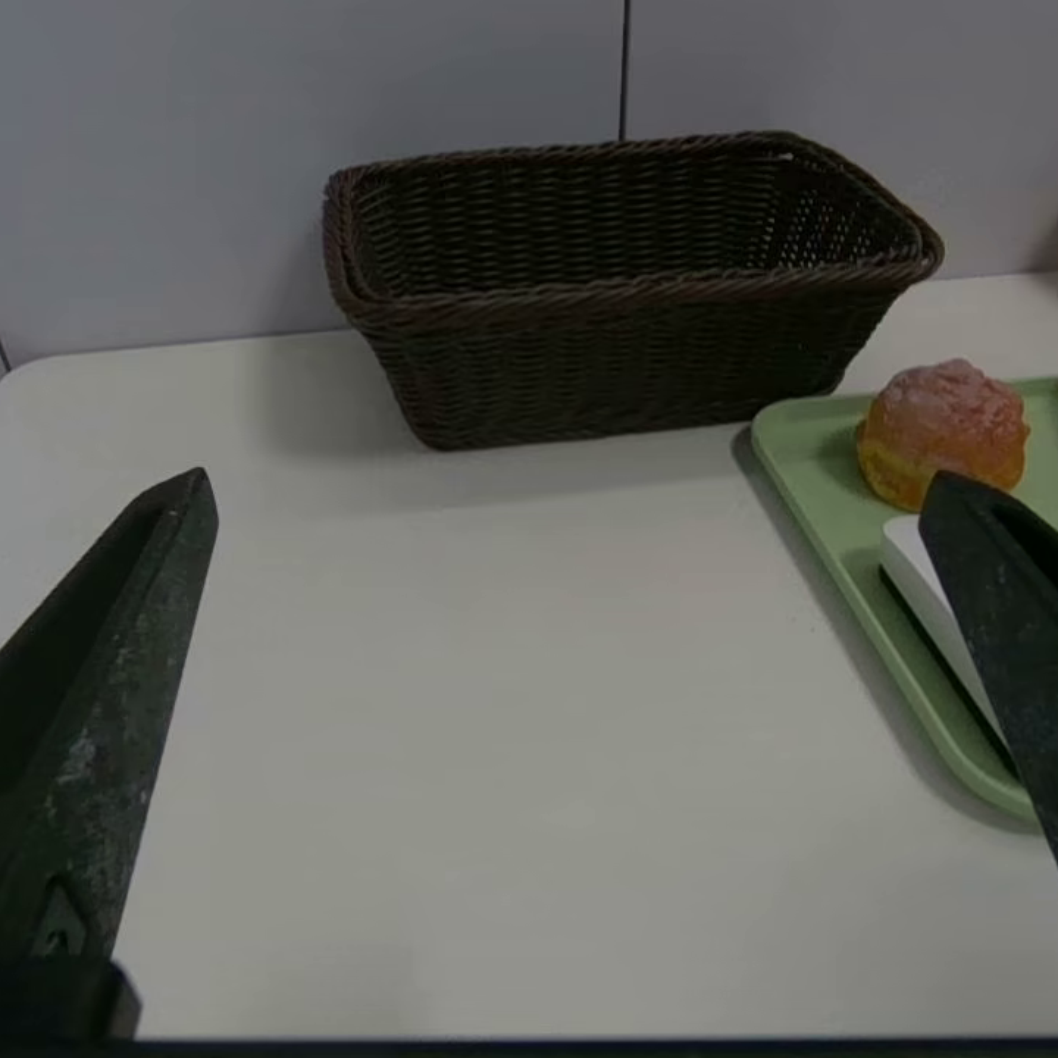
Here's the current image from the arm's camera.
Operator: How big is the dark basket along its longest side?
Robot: 27.6 centimetres
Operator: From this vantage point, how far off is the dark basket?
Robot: 41.8 centimetres
